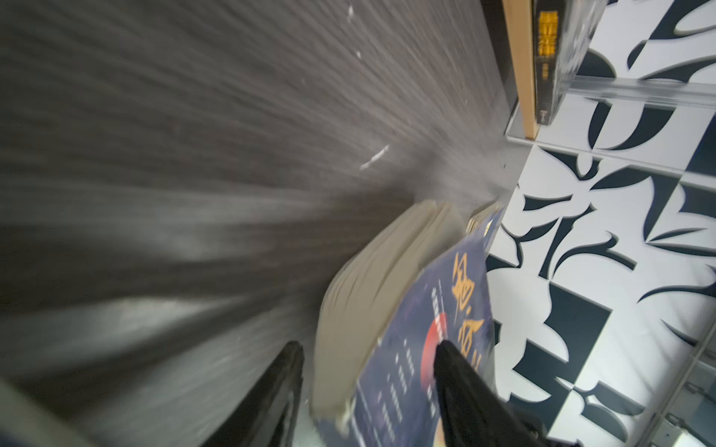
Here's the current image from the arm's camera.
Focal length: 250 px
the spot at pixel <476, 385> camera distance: 2.7 inches
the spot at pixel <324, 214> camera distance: 4.4 inches
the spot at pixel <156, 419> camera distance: 3.2 inches
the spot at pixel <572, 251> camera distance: 25.9 inches
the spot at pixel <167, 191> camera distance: 2.5 inches
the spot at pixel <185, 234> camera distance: 2.7 inches
